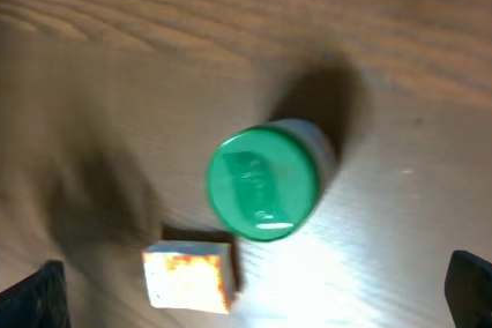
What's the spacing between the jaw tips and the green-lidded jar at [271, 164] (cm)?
11.9cm

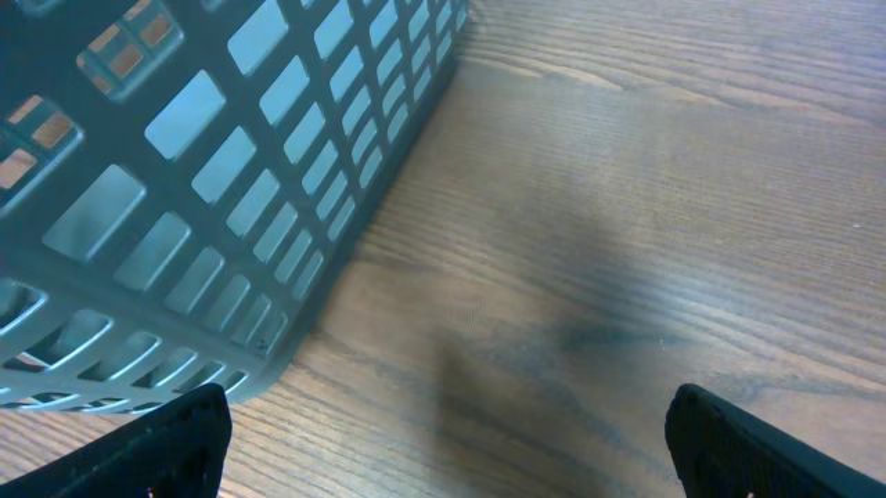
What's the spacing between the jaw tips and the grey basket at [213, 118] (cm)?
10.8cm

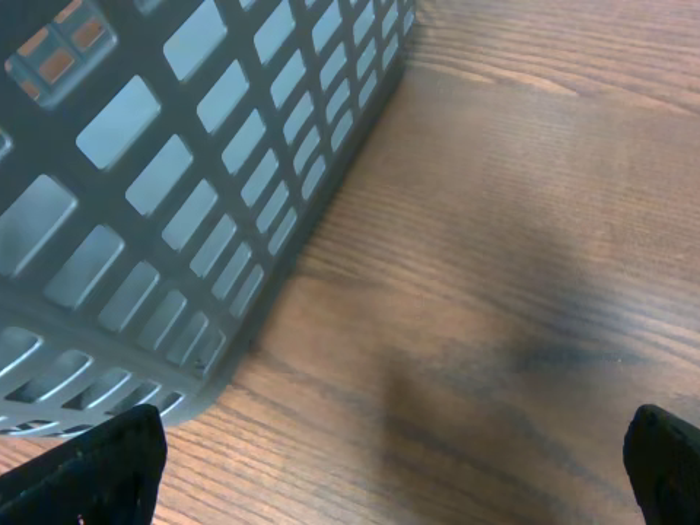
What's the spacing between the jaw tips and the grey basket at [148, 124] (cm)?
10.9cm

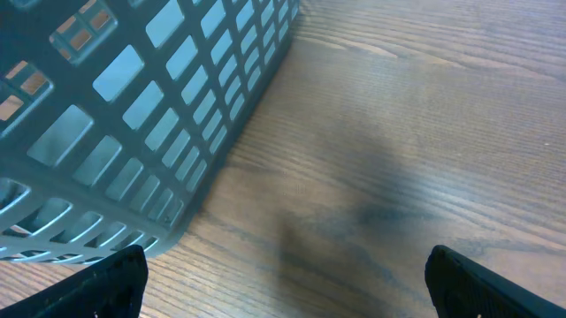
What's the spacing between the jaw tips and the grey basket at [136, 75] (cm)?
10.9cm

